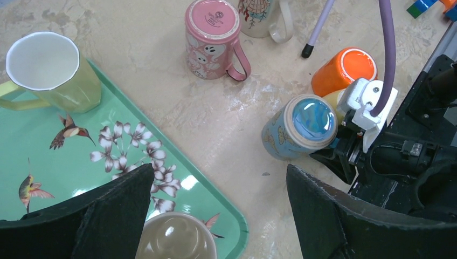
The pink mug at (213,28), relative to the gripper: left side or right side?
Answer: Left.
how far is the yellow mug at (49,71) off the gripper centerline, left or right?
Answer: 23.4 centimeters to the left.
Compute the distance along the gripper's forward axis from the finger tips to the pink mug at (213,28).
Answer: Approx. 26.1 centimeters.
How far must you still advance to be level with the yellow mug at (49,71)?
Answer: Approx. 18.3 centimeters.
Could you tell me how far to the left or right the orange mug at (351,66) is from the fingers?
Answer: 21.6 centimeters to the right.
